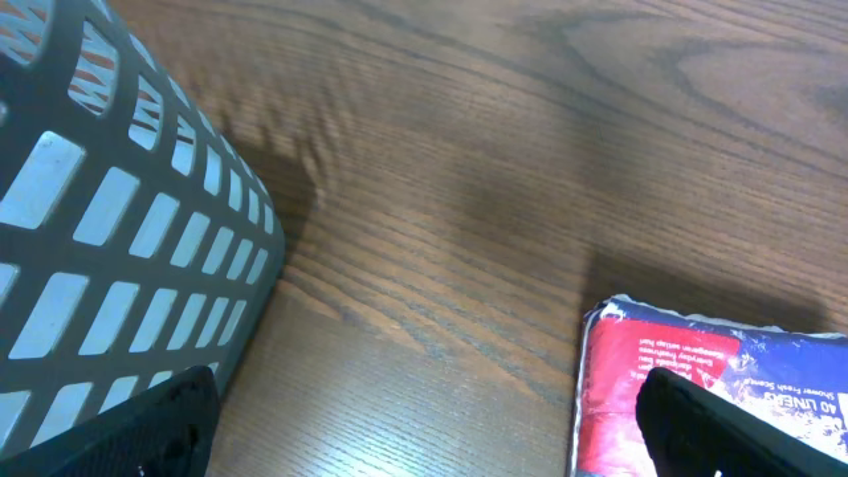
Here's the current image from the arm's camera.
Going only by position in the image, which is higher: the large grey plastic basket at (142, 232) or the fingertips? the large grey plastic basket at (142, 232)
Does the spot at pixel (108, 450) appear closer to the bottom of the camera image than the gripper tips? yes
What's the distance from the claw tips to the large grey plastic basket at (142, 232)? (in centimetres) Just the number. 11.9
